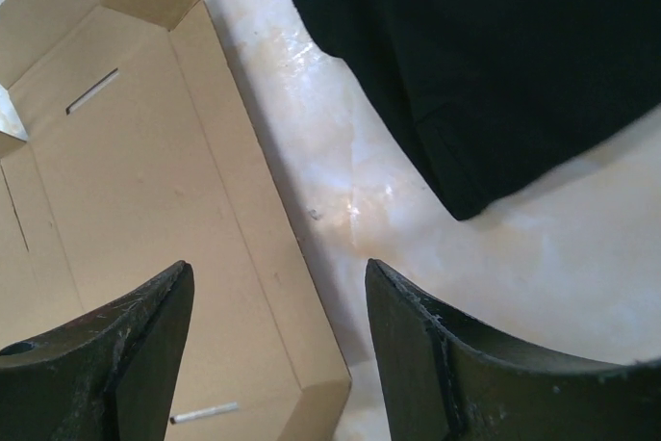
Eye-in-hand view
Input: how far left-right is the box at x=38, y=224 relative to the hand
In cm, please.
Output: Left: 16.2 cm
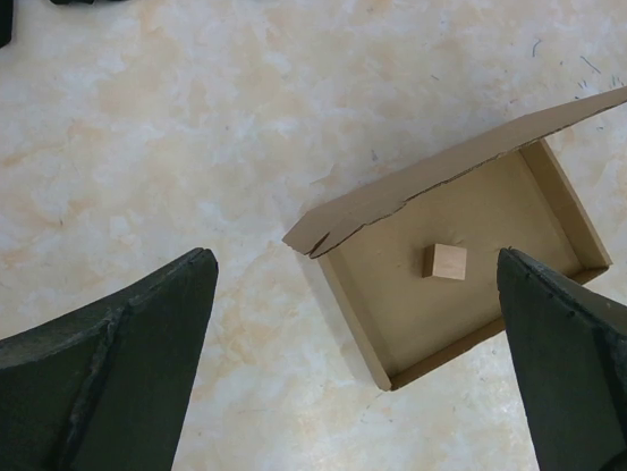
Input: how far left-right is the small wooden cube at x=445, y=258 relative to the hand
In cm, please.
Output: Right: 6.6 cm
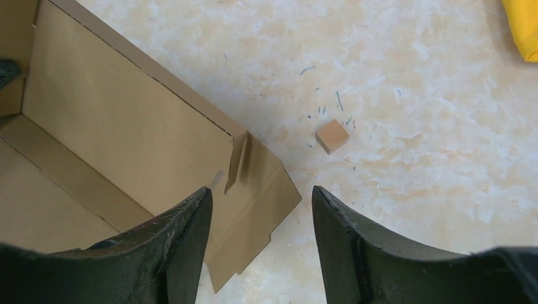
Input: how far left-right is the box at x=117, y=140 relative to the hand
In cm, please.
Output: Left: 12.6 cm
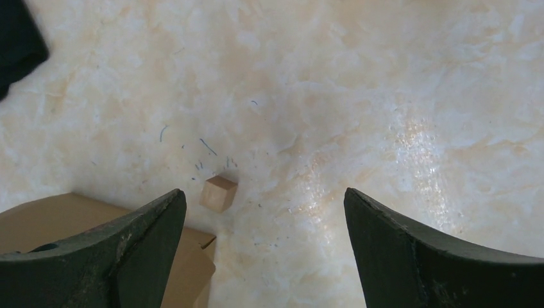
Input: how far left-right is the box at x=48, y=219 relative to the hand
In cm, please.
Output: Left: 21.2 cm
